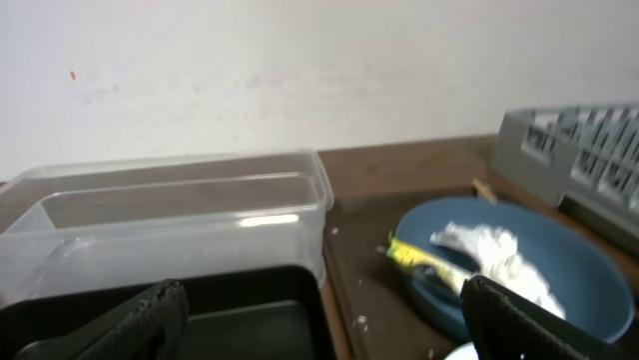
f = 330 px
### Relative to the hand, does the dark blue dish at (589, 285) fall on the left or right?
right

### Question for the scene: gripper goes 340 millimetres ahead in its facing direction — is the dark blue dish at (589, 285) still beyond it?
no

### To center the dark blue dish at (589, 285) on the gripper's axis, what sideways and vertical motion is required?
right: 254 millimetres, down: 151 millimetres

